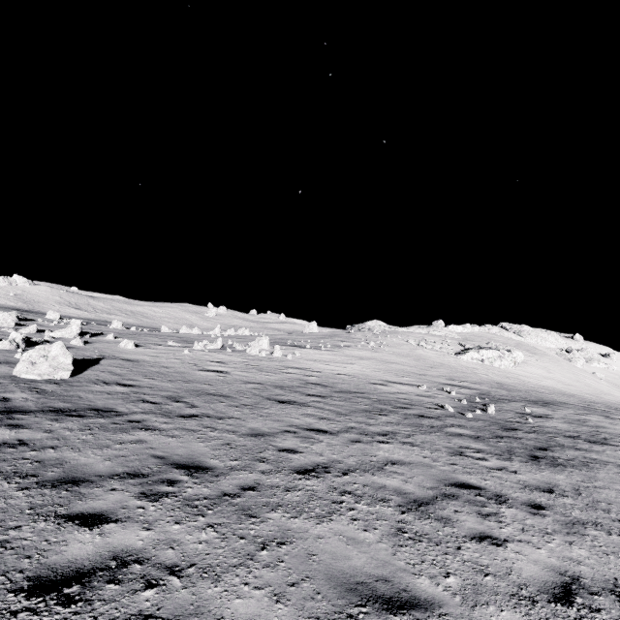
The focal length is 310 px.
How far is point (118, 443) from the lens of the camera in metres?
6.42

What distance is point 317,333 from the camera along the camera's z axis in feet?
160

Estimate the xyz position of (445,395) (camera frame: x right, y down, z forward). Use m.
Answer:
(8.00, 5.08, 18.36)

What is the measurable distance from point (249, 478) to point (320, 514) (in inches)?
61.0

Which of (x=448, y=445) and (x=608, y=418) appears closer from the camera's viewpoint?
(x=448, y=445)

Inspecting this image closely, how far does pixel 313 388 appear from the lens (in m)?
15.4

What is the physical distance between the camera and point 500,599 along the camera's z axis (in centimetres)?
372

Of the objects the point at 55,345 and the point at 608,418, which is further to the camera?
the point at 608,418

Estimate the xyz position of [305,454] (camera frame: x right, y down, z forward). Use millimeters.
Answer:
(-102, 3383, 7242)

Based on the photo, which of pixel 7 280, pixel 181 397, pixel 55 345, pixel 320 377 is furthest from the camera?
pixel 7 280

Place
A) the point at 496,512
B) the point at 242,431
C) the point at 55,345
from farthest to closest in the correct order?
the point at 55,345, the point at 242,431, the point at 496,512

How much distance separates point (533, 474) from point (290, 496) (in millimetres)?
6950

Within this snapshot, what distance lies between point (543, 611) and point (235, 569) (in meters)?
3.63

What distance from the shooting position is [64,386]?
396 inches

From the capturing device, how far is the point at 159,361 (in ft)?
56.3

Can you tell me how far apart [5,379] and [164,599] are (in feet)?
35.1

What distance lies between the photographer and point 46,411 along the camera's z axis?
762 cm

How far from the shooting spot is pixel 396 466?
7.33m

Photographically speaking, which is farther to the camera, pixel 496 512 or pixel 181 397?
pixel 181 397

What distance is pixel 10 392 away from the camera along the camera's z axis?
8586 mm

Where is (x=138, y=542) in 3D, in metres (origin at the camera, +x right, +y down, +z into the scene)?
(-2.07, 2.80, 3.73)

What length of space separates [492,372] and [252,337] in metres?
29.6

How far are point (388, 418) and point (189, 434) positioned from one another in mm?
7356
